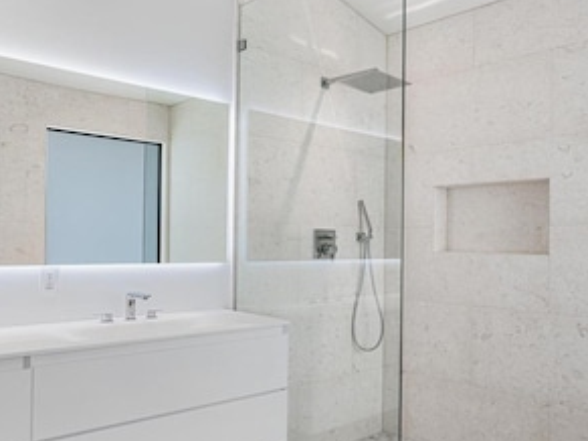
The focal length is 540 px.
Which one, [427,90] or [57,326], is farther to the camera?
[427,90]

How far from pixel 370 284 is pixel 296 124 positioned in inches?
33.4

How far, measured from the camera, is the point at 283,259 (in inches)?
105

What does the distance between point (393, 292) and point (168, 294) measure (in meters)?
1.06

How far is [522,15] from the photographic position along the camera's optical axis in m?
3.10

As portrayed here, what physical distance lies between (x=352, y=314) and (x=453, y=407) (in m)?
1.26

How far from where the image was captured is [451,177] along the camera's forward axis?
3.39 meters

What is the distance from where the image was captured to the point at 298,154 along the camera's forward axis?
2.65m

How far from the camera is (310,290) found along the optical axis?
8.53 ft

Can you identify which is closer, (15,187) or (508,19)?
(15,187)

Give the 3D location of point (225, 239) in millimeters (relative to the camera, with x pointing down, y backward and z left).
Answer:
(105, -2845, 349)

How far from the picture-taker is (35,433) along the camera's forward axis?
68.1 inches

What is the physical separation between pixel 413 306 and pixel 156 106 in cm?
205

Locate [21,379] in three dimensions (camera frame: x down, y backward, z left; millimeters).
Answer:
(494, -1710, 838)

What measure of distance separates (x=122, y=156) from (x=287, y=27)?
40.3 inches

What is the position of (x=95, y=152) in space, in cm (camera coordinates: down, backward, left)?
(-29, -240, 85)

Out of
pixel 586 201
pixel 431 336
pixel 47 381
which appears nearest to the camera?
pixel 47 381

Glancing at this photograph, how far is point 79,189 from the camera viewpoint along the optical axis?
2.33 m

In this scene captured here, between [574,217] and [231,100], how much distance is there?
6.29 ft

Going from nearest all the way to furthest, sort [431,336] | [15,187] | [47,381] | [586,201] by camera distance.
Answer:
[47,381] < [15,187] < [586,201] < [431,336]

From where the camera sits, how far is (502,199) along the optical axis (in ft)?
10.8

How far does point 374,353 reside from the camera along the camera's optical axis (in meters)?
2.49

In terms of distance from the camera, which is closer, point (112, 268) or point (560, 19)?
point (112, 268)
